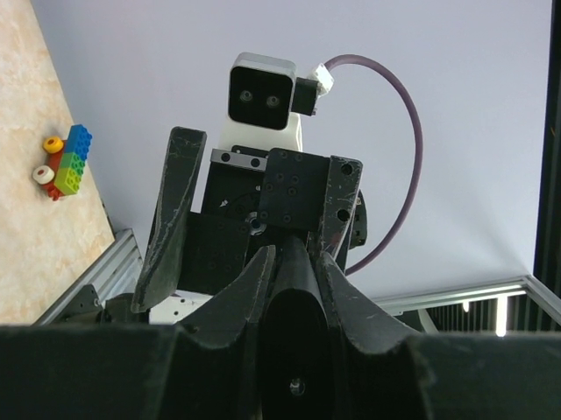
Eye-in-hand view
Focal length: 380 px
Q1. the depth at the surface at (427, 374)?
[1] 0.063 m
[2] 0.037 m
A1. [2] 0.037 m

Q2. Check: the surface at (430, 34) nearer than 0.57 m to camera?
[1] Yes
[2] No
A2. [2] No

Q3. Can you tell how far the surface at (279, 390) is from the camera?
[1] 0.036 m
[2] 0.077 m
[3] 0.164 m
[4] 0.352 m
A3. [2] 0.077 m

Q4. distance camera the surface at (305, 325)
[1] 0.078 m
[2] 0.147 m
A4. [1] 0.078 m

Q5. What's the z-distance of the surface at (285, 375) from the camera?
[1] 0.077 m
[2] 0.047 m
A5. [1] 0.077 m

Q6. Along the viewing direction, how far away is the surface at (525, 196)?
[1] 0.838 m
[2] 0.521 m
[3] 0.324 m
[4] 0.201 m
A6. [1] 0.838 m

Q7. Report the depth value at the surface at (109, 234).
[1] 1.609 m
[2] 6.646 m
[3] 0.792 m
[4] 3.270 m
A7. [3] 0.792 m

